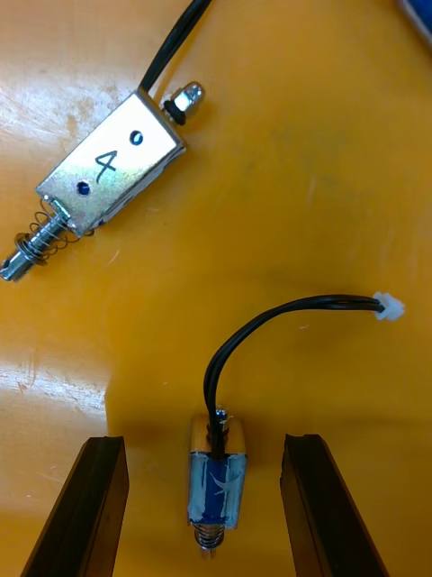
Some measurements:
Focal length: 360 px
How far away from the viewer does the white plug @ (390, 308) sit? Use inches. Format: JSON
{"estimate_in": 3.8}
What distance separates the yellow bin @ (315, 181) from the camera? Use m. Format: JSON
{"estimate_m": 0.086}
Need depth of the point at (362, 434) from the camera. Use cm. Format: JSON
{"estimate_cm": 10.8}
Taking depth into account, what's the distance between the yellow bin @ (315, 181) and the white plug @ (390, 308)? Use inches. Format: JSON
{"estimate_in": 1.6}
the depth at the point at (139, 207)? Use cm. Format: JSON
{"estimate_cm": 8.8}
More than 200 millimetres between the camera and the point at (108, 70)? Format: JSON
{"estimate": false}
